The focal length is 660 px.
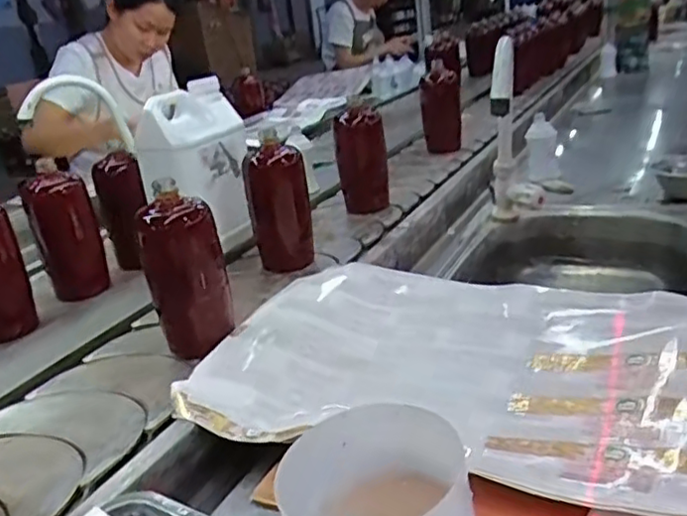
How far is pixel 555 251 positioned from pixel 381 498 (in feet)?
2.365

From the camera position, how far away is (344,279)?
2.798ft

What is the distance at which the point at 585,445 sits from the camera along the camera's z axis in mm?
513

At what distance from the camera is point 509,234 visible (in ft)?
3.588

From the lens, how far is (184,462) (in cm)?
57.7

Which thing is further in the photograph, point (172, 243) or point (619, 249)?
point (619, 249)

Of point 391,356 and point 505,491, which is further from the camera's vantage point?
point 391,356

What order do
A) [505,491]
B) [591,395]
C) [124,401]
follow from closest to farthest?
[505,491] → [591,395] → [124,401]

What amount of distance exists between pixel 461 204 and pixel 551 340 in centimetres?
62.6

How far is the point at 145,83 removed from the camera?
2.023 m

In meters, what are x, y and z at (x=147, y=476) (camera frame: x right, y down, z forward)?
(-0.161, 0.180, 0.541)

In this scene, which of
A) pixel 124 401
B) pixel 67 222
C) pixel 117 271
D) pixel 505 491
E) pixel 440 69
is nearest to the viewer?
pixel 505 491

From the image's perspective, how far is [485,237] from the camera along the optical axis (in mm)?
1068

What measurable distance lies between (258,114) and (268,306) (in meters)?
1.494

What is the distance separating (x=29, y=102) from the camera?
130.8cm

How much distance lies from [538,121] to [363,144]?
0.432 metres

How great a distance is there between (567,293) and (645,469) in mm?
296

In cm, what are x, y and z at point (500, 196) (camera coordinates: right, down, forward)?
(26.2, -10.2, 110.3)

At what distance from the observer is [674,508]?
423 mm

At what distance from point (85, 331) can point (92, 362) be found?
83 mm

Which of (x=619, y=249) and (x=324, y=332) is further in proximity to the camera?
(x=619, y=249)

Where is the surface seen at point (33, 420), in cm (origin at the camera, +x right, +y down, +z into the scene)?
(-30.3, 15.8, 64.3)

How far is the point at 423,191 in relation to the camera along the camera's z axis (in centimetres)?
129.4
